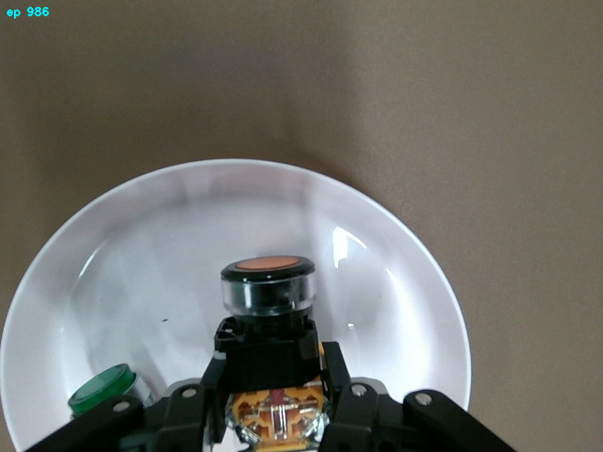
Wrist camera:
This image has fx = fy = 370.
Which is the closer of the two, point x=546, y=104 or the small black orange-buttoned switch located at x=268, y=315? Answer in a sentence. Of the small black orange-buttoned switch located at x=268, y=315 and point x=546, y=104, the one nearer the lens is the small black orange-buttoned switch located at x=268, y=315.
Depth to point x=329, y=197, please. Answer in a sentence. The distance from the camera to point x=329, y=197 is 5.6 inches.
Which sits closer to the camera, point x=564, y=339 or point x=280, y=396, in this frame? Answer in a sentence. In the comparison between point x=564, y=339 and point x=280, y=396, the closer to the camera is point x=280, y=396.
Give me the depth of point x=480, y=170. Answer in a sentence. Point x=480, y=170 lies at roughly 6.0 inches from the camera.
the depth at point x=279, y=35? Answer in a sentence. The image puts point x=279, y=35 at a depth of 5.5 inches.
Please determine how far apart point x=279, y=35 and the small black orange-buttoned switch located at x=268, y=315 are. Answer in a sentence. distance from point x=279, y=35 to the small black orange-buttoned switch located at x=268, y=315 is roughly 4.1 inches
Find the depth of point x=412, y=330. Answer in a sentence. Seen from the camera, point x=412, y=330 lies at a depth of 6.2 inches.
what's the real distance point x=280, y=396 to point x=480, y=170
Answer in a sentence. The direct distance between point x=280, y=396 and point x=480, y=170 works out to 4.7 inches.
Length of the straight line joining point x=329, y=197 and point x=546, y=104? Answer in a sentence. The direct distance between point x=329, y=197 and point x=546, y=104 works out to 3.8 inches.
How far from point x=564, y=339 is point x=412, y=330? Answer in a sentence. The segment joining point x=412, y=330 and point x=564, y=339 has a length of 3.0 inches.
